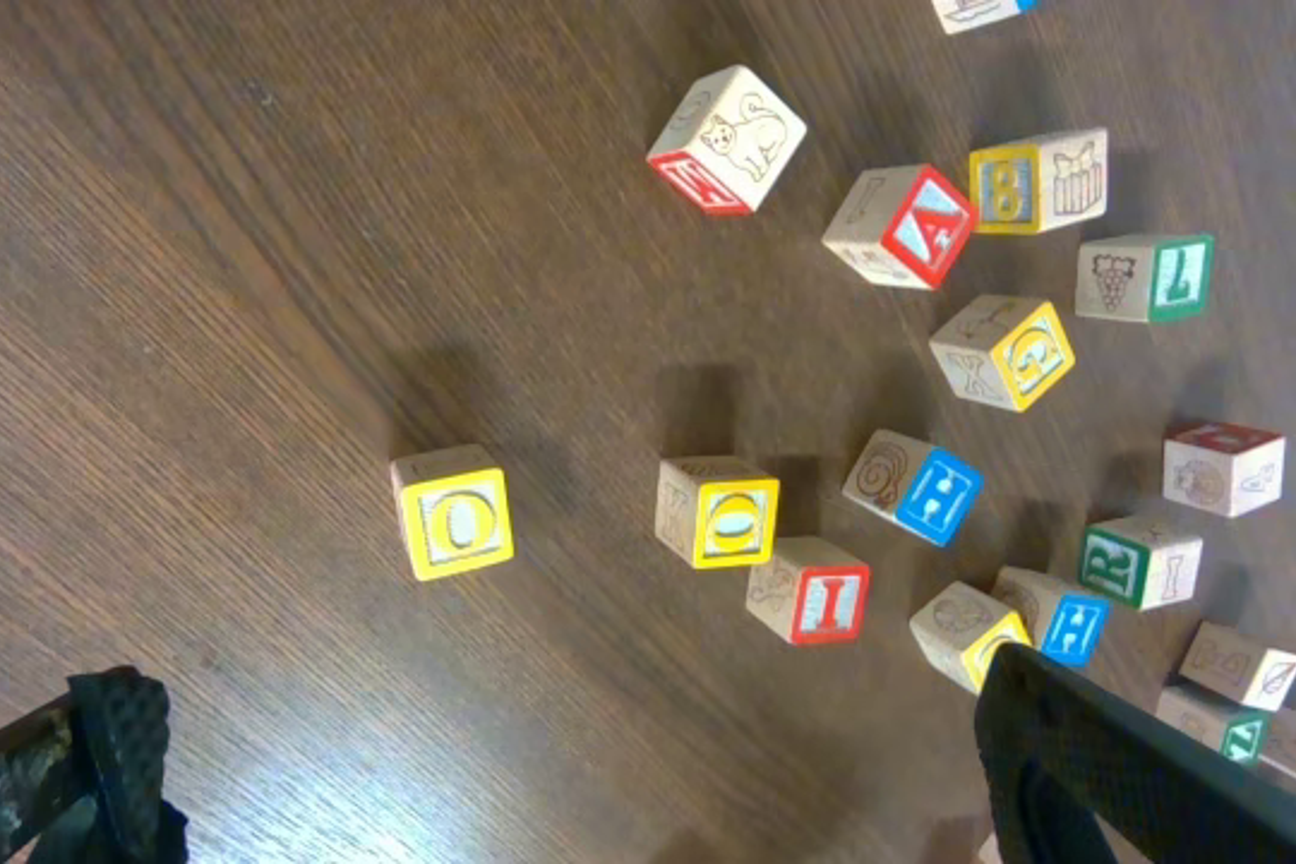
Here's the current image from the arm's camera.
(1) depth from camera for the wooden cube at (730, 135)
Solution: 22.8 centimetres.
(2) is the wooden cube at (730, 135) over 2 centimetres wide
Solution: Yes.
